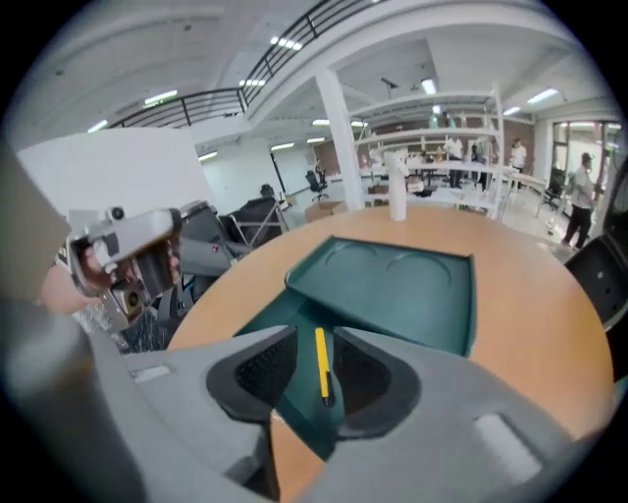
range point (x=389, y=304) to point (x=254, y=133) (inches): 200.4
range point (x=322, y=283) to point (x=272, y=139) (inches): 236.1
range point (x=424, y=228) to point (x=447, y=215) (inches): 5.8
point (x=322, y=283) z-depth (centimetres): 21.4
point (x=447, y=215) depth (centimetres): 40.3
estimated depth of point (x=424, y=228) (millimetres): 378
